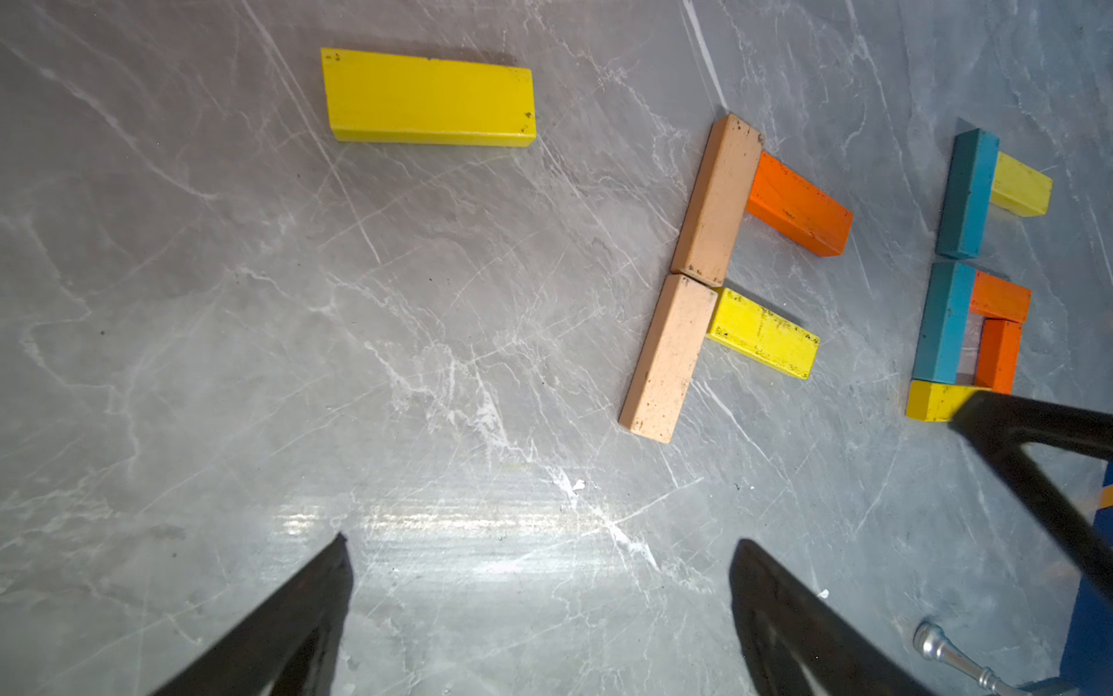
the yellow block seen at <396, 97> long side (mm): 89
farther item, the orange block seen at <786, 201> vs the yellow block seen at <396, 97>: orange block
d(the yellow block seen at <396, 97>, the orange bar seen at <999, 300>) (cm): 48
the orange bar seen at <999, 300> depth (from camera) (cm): 33
